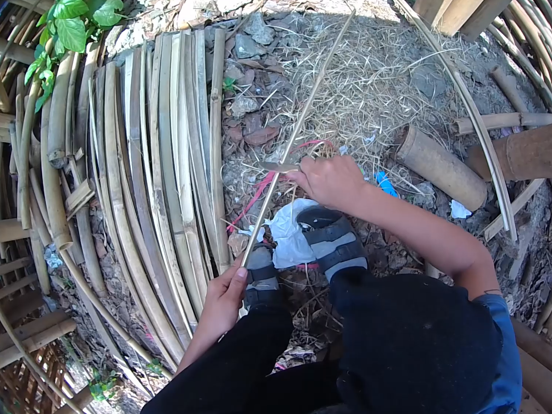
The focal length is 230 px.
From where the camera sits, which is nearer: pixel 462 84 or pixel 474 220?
pixel 462 84

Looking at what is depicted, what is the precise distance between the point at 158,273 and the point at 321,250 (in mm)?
392

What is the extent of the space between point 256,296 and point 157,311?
0.952ft

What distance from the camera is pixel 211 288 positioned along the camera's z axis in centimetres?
32.7

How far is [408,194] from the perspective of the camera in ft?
1.555

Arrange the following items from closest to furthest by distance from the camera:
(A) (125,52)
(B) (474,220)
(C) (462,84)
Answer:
(C) (462,84) → (B) (474,220) → (A) (125,52)

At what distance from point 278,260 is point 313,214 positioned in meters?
0.126

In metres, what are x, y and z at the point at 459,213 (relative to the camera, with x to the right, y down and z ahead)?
(0.461, 0.016, 0.437)

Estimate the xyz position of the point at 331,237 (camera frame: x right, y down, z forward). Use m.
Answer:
(0.110, 0.060, 0.444)

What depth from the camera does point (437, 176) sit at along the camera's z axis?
15.68 inches

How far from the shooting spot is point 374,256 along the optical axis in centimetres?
49.9

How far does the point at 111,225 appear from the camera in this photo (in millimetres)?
475

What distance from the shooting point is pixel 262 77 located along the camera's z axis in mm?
513

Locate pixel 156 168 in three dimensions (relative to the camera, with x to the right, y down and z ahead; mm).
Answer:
(-271, -86, 458)

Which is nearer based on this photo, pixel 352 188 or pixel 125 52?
pixel 352 188

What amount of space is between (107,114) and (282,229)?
1.877 ft

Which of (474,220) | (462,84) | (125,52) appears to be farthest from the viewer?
(125,52)

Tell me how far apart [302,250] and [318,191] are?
19.6 cm

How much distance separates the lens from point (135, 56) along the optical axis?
0.442 m

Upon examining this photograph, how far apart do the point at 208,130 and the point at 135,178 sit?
215mm

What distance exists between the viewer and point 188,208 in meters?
0.491

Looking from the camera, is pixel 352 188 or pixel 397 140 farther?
pixel 397 140

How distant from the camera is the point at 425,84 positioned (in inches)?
16.56
